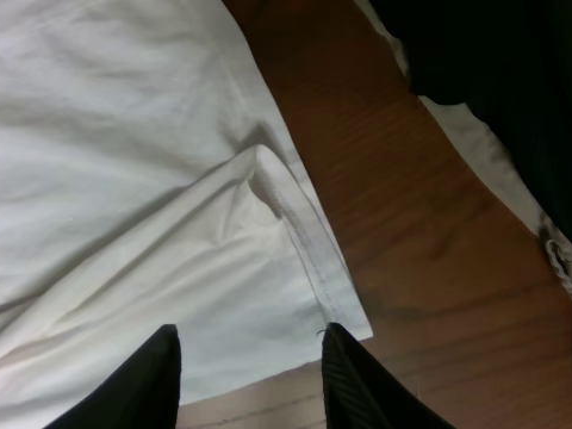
Q1. Is the gripper more to the left than the white cloth at (99, 212) is?
A1. No

Q2. How far is it, along the gripper's heading, from the fingertips to the white cloth at (99, 212)? (Unit: inches)
A2. Roughly 6.1 in

